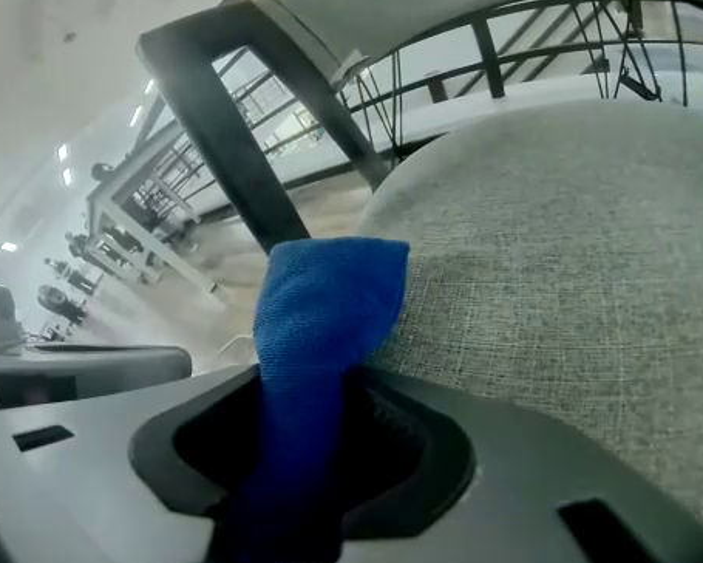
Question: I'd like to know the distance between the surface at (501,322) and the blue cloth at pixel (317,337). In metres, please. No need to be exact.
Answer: 0.08

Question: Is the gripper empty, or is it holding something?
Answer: It is holding something made of blue fabric.

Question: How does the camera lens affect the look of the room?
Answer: The wide-angle view makes the room look tilted and curved, and the background is hazy.

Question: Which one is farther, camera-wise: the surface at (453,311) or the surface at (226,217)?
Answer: surface at (226,217)

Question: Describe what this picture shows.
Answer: A gripper holds a piece of blue fabric beside a grey woven surface, with a tilted view of a large room with a wooden-looking floor, tables and railings behind it.

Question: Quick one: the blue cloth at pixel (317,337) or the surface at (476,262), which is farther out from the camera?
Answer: surface at (476,262)

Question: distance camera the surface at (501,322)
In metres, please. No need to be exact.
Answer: 0.10

